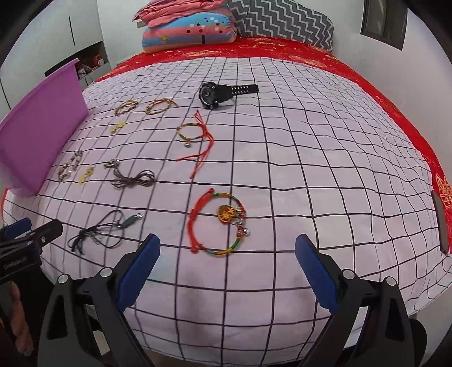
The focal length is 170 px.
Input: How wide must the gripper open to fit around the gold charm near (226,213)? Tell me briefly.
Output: I'd put it at 19 millimetres.
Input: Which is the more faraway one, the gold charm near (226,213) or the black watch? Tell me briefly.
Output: The black watch, it's more distant.
